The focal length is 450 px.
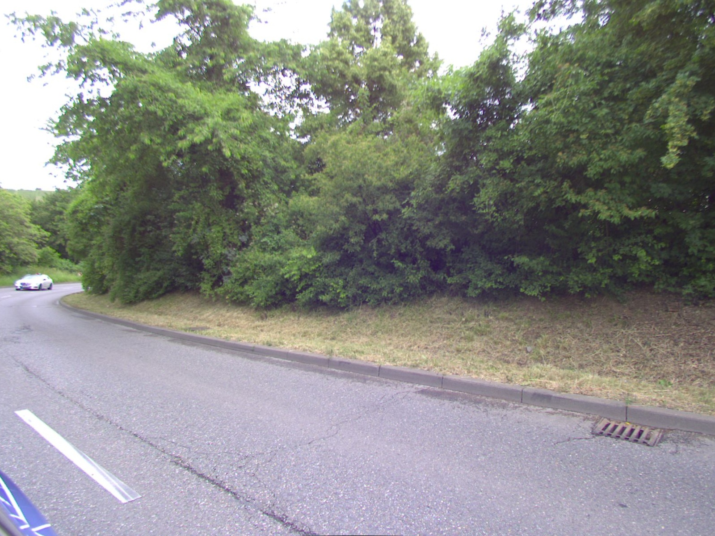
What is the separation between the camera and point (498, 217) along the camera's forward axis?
719 centimetres

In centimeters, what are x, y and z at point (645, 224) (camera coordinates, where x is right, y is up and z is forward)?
(441, 65, 681)

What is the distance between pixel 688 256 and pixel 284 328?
25.5ft

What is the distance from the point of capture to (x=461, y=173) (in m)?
7.96

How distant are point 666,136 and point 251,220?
1004 cm

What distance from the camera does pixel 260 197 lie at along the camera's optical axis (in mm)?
13070

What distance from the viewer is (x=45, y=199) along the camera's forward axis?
7160cm

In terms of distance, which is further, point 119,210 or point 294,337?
point 119,210

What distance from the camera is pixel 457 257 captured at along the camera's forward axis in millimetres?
8658

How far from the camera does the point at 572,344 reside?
6.35m

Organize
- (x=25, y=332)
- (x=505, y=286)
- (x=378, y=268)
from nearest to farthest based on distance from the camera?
(x=505, y=286), (x=378, y=268), (x=25, y=332)

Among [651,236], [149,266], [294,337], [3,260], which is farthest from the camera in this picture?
[3,260]

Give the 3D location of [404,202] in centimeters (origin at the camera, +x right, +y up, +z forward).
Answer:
(94, 128, 888)

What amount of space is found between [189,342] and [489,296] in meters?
6.45

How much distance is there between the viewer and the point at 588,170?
619 cm

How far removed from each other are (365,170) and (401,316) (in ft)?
9.33

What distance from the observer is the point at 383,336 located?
8.31 metres

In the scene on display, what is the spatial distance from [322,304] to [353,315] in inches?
54.6

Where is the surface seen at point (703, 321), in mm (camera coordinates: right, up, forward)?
(4497, -681, 5797)

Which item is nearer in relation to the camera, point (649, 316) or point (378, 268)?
point (649, 316)

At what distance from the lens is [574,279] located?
7.05 meters

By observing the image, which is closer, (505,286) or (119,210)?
(505,286)

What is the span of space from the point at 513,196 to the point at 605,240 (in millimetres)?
1626
